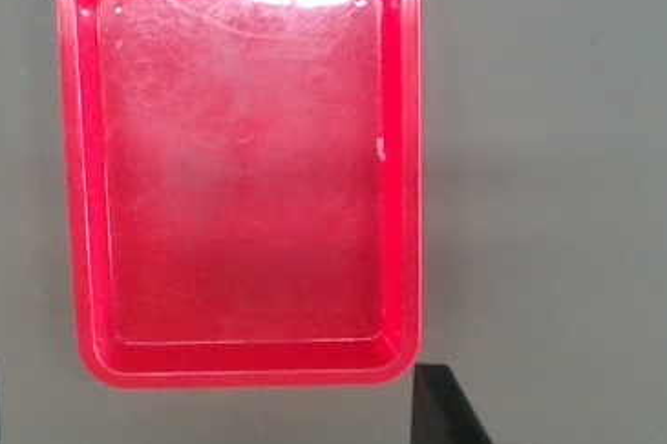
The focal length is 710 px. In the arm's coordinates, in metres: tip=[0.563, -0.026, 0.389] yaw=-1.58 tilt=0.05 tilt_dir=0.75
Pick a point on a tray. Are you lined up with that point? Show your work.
Tray: pixel (240, 167)
Where the gripper would land: (256, 155)
Gap right in the picture ≈ -0.013 m
Gap up in the picture ≈ -0.008 m
Picture right, in the arm's axes = (cos(yaw), sin(yaw)) = (cos(-1.58), sin(-1.58)) = (-0.009, -1.000)
Picture up, in the arm's axes = (-sin(yaw), cos(yaw)) = (1.000, -0.009)
Move = gap right · picture right + gap up · picture up = -0.013 · (-0.009, -1.000) + (-0.008) · (1.000, -0.009) = (-0.008, 0.013) m
Goal = tip + move = (0.563, -0.026) + (-0.008, 0.013) = (0.555, -0.013) m
Distance to move = √((-0.008)² + 0.013²) = 0.015 m
Lined up (within 0.02 m)? 0.015 < 0.02, so yes
